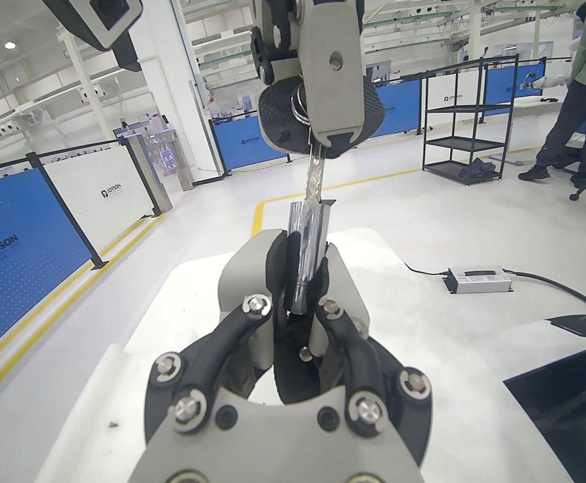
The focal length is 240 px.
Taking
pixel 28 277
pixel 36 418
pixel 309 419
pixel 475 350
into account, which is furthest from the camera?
pixel 28 277

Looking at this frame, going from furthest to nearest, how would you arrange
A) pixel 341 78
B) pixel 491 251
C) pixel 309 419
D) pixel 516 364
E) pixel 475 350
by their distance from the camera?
pixel 491 251
pixel 516 364
pixel 475 350
pixel 341 78
pixel 309 419

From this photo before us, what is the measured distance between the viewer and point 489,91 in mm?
4449

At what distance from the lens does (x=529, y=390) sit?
510mm

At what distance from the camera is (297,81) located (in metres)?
0.113

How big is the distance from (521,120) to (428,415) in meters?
6.277

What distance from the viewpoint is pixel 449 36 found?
213.51 inches

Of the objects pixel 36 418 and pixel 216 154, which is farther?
pixel 216 154

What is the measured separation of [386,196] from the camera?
2.559 metres

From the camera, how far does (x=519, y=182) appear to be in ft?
7.472

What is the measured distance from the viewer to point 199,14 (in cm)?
449.8

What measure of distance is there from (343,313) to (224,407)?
50 millimetres

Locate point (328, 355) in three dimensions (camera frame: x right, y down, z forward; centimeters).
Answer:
(1.3, 4.1, 8.4)

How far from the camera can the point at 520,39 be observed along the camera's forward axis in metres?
4.826

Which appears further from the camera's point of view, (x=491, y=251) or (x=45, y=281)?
(x=45, y=281)

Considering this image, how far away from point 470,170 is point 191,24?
6020 mm

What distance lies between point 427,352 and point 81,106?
6.509m

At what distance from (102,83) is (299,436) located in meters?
6.699

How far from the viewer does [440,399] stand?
282 millimetres

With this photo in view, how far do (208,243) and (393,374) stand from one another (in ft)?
8.036

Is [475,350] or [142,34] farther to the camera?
[142,34]

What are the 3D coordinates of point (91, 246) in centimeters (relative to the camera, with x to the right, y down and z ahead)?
(-209.9, 5.2, 228.9)

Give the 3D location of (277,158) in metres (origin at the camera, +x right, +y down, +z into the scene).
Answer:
(-0.344, -1.783, 5.164)
